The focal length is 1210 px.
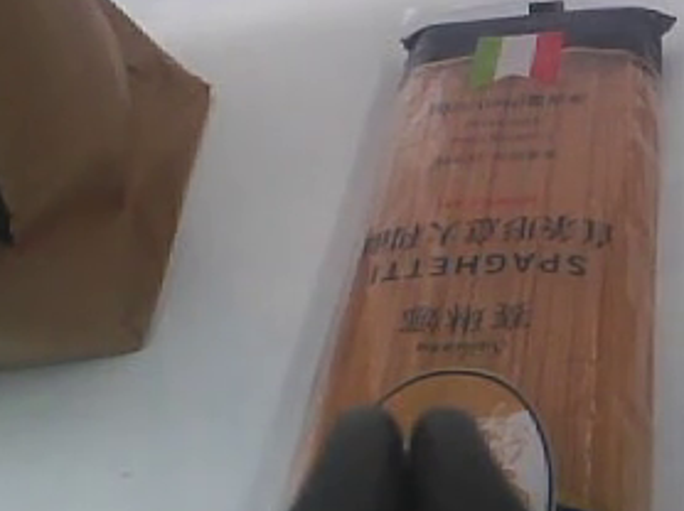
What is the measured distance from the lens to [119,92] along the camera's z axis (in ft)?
1.400

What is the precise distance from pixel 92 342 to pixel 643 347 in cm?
17.4

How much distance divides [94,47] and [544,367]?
0.187 m

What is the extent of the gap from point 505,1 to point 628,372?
238 millimetres

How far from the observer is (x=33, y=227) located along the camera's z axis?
0.387 m

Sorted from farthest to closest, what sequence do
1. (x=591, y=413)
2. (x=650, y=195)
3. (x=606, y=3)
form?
(x=606, y=3)
(x=650, y=195)
(x=591, y=413)

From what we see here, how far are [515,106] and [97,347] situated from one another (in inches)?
6.49

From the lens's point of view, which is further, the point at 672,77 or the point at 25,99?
the point at 672,77

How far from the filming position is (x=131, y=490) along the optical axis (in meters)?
0.358

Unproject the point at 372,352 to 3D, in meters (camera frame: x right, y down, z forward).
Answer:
(0.009, 0.028, 0.348)

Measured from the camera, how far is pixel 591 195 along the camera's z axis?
379 mm

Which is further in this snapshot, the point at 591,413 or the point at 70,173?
the point at 70,173

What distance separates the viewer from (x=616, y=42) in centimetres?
44.3

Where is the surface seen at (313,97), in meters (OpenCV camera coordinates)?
(-0.012, -0.065, 0.497)

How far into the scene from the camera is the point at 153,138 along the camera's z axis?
1.528 ft

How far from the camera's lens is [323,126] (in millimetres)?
478

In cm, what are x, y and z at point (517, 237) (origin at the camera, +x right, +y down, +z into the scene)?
(5.4, -0.6, 37.0)

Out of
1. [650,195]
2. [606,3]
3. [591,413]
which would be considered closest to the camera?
[591,413]

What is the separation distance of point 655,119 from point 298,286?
136 mm

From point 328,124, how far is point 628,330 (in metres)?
0.180

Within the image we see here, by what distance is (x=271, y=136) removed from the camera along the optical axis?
0.482m

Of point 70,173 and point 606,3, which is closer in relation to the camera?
point 70,173

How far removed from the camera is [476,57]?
459mm
